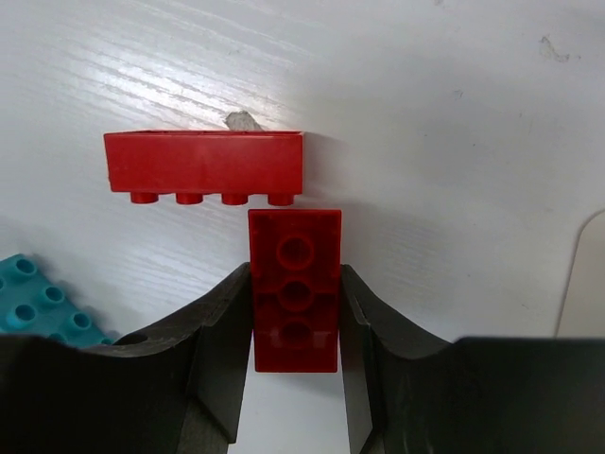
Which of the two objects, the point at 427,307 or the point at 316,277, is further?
the point at 427,307

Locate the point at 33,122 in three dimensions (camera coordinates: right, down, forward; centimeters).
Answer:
(-11.0, -4.1, 14.6)

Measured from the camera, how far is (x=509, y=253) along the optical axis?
0.515 feet

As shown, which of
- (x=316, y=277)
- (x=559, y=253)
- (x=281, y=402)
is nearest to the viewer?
(x=316, y=277)

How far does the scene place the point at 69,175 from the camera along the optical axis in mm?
151

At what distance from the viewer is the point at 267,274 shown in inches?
5.33

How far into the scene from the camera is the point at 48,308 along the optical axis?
15.3 centimetres

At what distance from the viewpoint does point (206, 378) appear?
7.8 cm

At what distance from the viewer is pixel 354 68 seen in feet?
0.456

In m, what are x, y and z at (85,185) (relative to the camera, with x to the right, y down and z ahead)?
(-0.093, -0.016, 0.152)

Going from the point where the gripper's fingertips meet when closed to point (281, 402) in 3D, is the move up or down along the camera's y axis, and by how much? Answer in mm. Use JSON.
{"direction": "down", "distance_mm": 67}

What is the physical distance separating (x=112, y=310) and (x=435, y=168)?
6.05 inches

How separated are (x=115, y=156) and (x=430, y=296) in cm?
13.4

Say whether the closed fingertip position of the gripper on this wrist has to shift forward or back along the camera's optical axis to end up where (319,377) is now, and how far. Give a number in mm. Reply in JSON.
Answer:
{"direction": "forward", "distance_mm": 26}

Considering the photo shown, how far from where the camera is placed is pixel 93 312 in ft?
0.549

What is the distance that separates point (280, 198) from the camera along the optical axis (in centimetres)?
12.4

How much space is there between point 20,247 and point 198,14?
12.4 cm

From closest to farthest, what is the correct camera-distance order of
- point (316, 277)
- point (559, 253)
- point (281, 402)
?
point (316, 277)
point (559, 253)
point (281, 402)

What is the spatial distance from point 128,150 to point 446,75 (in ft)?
0.381

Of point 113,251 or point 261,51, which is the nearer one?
point 261,51

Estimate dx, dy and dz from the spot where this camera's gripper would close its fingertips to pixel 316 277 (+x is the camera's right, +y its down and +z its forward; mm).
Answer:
(8, 0, -14)

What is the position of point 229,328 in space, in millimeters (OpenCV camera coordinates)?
(-22, 28, 99)

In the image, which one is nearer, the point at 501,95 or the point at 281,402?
the point at 501,95

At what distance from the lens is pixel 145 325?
0.169 metres

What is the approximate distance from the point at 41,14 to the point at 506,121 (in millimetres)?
180

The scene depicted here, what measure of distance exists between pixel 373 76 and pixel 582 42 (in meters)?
0.077

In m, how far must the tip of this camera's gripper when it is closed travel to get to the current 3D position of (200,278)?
0.045
